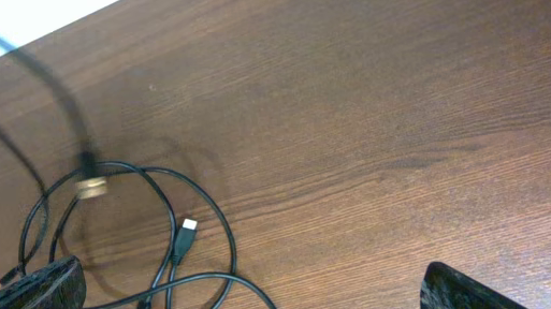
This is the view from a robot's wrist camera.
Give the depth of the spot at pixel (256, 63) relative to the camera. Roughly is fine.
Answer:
45 centimeters
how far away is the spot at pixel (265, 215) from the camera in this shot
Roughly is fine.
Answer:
38 centimeters
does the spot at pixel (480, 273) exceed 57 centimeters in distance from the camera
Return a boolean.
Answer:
false
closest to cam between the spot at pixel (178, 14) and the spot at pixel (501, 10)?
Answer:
the spot at pixel (501, 10)
